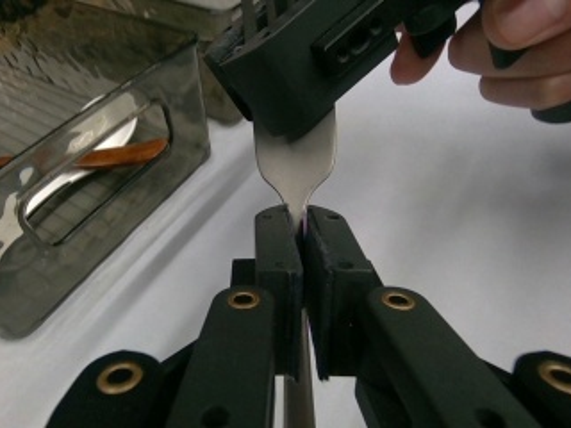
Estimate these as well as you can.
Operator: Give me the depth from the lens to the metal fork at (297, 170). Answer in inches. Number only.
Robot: 4.5
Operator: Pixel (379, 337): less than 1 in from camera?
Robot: No
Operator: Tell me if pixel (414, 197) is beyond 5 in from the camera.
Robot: Yes
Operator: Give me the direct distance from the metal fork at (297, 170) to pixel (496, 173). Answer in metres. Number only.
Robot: 0.180
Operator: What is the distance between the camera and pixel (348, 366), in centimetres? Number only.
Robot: 7.9
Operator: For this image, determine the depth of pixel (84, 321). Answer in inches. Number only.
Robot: 6.8
